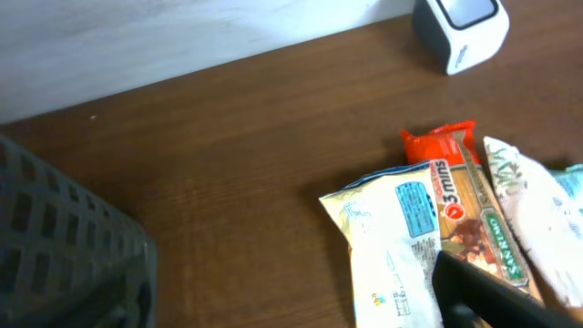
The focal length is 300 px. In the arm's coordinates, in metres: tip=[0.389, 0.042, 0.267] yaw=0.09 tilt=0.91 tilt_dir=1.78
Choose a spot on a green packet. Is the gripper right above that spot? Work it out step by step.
Green packet: at (569, 177)
Going straight down, the gripper lands at: (325, 295)
Gap right in the picture: about 0.280 m
Gap up in the picture: about 0.121 m
Picture right, in the arm's axes = (cos(yaw), sin(yaw)) = (cos(0.09), sin(0.09)) = (0.996, 0.090)
Picture up, in the arm's axes = (-sin(yaw), cos(yaw)) = (-0.090, 0.996)
Move = gap right * picture right + gap up * picture up = 0.280 * (0.996, 0.090) + 0.121 * (-0.090, 0.996) = (0.268, 0.146) m
Goal = tip + move = (0.389, 0.042) + (0.268, 0.146) = (0.657, 0.188) m
Length of the move = sqrt(0.268^2 + 0.146^2) = 0.305 m
Lined up (within 0.02 m)? 0.305 >= 0.02, so no
